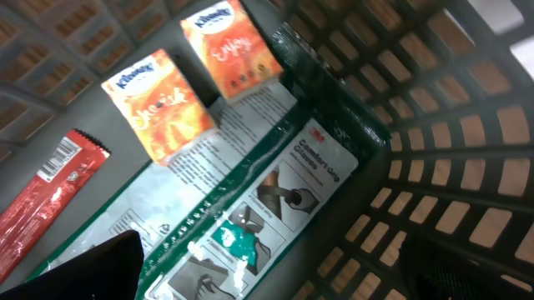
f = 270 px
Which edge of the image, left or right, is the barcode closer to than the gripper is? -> left
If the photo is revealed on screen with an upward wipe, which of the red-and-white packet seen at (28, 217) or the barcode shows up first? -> the red-and-white packet
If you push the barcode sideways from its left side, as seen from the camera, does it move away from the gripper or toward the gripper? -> toward the gripper
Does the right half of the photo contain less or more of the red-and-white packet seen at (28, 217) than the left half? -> less
